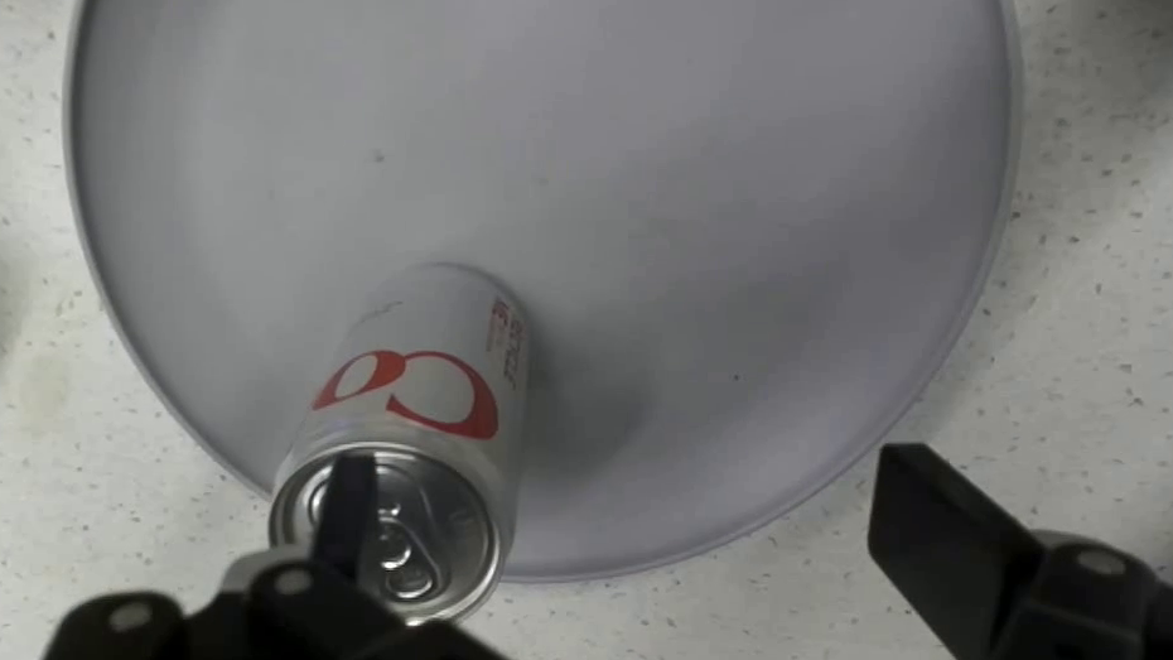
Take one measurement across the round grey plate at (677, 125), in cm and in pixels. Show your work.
True size ≈ 26.3 cm
Edge pixels: (91, 259), (990, 259)
Size in the image = 990 − 91 = 899 px
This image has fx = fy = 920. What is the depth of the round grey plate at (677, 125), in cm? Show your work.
Depth = focal length × true size / size in the image = 920 × 26.3 / 899 = 26.9 cm
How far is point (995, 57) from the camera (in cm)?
24.0
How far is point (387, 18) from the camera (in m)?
0.252
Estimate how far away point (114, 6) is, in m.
0.256
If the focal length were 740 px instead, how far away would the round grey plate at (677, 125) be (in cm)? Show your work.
Depth = focal length × true size / size in the image = 740 × 26.3 / 899 = 21.6 cm
